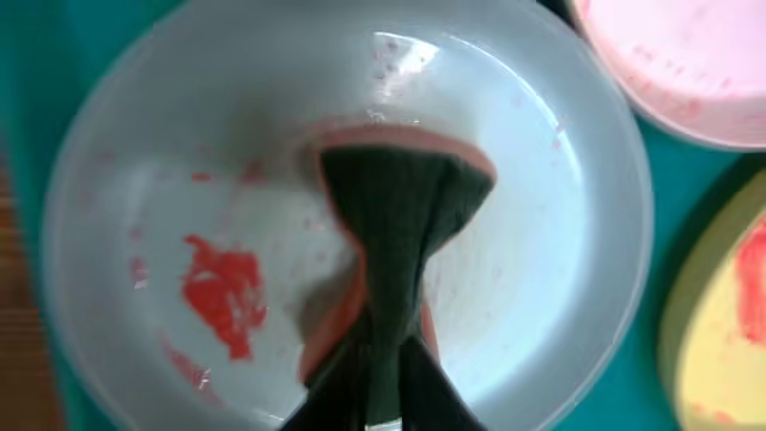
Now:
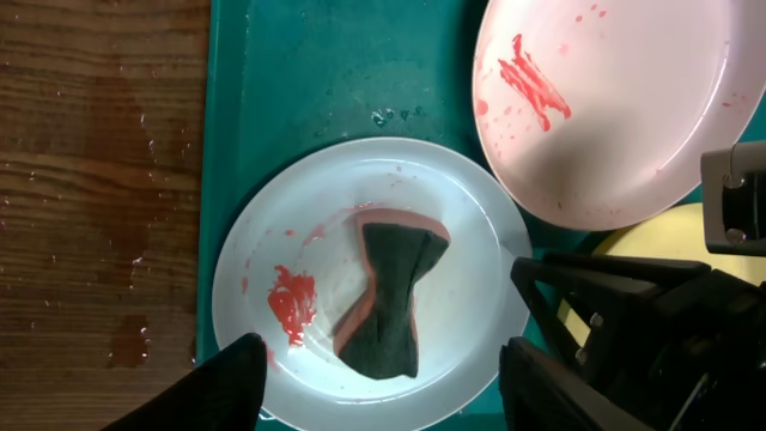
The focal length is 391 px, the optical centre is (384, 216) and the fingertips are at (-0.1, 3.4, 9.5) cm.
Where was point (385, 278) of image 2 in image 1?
[372, 252]
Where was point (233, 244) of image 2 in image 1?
[87, 200]
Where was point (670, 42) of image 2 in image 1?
out of view
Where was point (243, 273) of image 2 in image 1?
[129, 251]
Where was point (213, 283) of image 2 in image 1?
[46, 273]
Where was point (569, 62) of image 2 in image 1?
out of view
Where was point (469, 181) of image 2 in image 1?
[531, 59]
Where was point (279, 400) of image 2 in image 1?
out of view
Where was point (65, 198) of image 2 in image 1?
out of view
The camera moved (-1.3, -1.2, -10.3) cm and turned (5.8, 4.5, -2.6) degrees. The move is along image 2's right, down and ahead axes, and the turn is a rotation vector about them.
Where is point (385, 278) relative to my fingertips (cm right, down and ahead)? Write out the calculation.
Same point in image 1: (372, 252)
Lens distortion: small
Corrected for the turn = (372, 252) rotated by (-5.8, -4.5, 2.6) degrees = (338, 291)
Parallax in x = 338 - 385 = -47 px
Pixels from centre = 338 - 384 = -46 px
Depth = (focal length * move right - pixels from centre * move ahead) / parallax = (391 * (-1.3) - (-46) * (-10.3)) / (-47) = (-508.3 - 473.8) / (-47) = -982.1 / (-47) = 20.9 cm
Right of the camera = (x - centre x) * depth / focal length = (385 - 384) * 20.9 / 391 = 0.1 cm
Down from the camera = (y - centre y) * depth / focal length = (278 - 216) * 20.9 / 391 = 3.3 cm
From the fingertips = (right, down, depth) - fingertips = (0.1, 3.3, 20.9) - (-0.1, 3.4, 9.5) = (0.2, -0.1, 11.4) cm
Between the fingers? no
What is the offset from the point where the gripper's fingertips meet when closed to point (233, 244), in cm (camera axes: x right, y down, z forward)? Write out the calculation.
Same point in image 1: (87, 200)
Lens distortion: small
Corrected for the turn = (87, 200) rotated by (-5.8, -4.5, 2.6) degrees = (36, 225)
Parallax in x = 36 - 233 = -197 px
Pixels from centre = 36 - 384 = -348 px
Depth = (focal length * move right - pixels from centre * move ahead) / parallax = (391 * (-1.3) - (-348) * (-10.3)) / (-197) = (-508.3 - 3584.4) / (-197) = -4092.7 / (-197) = 20.8 cm
Right of the camera = (x - centre x) * depth / focal length = (233 - 384) * 20.8 / 391 = -8.0 cm
Down from the camera = (y - centre y) * depth / focal length = (244 - 216) * 20.8 / 391 = 1.5 cm
From the fingertips = (right, down, depth) - fingertips = (-8.0, 1.5, 20.8) - (-0.1, 3.4, 9.5) = (-7.9, -1.9, 11.3) cm
Between the fingers? no
